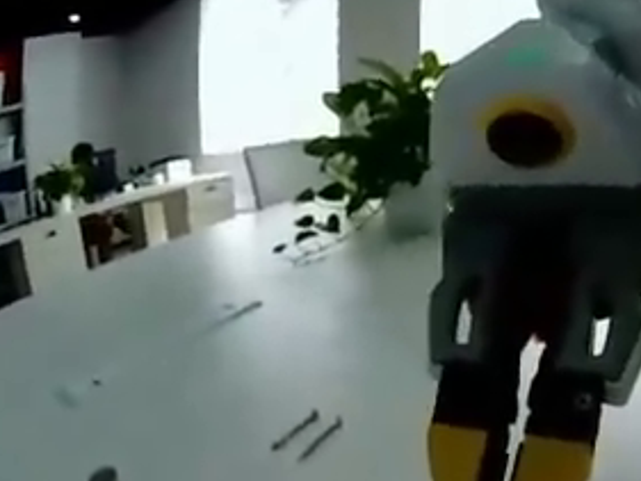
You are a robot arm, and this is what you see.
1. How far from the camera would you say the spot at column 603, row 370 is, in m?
Around 0.124 metres.
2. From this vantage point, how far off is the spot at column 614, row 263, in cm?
I'd estimate 14.1 centimetres.
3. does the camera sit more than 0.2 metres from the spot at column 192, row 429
yes
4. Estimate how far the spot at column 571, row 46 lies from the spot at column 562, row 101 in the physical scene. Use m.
Straight line: 0.021 metres.
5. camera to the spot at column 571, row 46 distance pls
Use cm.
I'd say 12.3 centimetres.
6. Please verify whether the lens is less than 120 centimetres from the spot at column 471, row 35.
no
